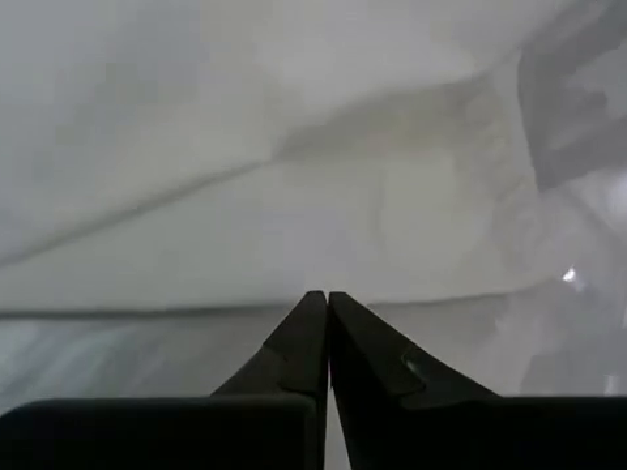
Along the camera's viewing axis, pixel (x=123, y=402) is 3.4 cm out.
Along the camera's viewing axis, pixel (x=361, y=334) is 7.9 cm out.
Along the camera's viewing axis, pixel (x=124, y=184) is 13.0 cm out.
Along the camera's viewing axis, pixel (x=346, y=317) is 8.8 cm out.
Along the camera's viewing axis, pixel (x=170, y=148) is 14.0 cm out.
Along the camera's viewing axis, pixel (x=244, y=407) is 3.4 cm out.
